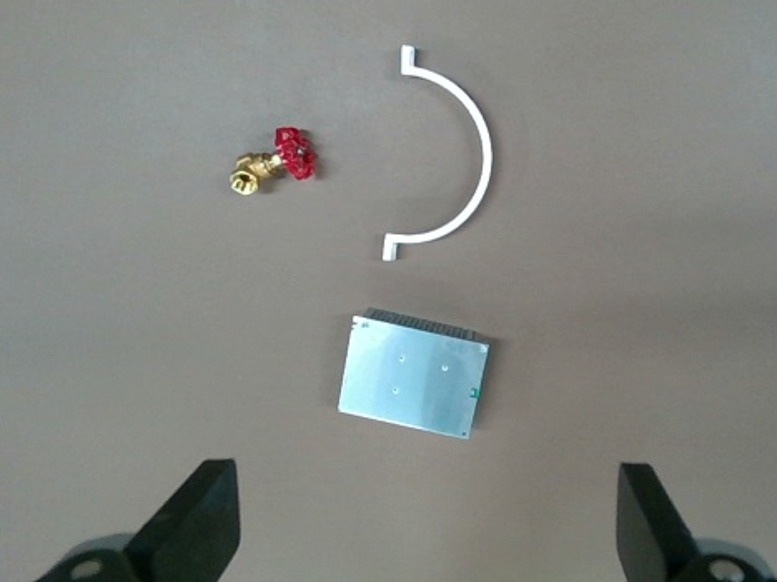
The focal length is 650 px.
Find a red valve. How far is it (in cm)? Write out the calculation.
Pixel: (293, 148)
Opposite edges: (281, 129), (311, 177)
Apparent span = sqrt((311 - 281)^2 + (177 - 129)^2) = 57 px
Actual span ≈ 5.0 cm
Distance from the camera = focal length * actual span / apparent span = 650 * 5.0 / 57 = 57.0 cm
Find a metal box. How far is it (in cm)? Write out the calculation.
Pixel: (413, 371)
Opposite edges: (346, 357), (479, 387)
Apparent span = sqrt((479 - 346)^2 + (387 - 357)^2) = 136 px
Actual span ≈ 13.0 cm
Distance from the camera = focal length * actual span / apparent span = 650 * 13.0 / 136 = 62.1 cm
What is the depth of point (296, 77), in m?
0.609
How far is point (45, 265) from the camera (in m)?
0.653
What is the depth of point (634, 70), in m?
0.589
